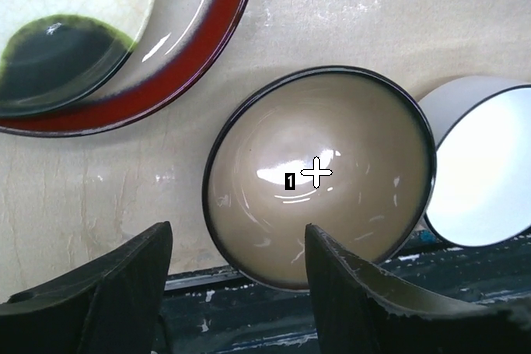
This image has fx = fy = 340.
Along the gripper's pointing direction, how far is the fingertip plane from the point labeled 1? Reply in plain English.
In the pointing direction, the distance still to close between the jaws and the point labeled 1 is 81 millimetres.

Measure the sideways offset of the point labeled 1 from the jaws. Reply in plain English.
Compared with the fingertips, the point labeled 1 sits off to the side by 52 millimetres right.

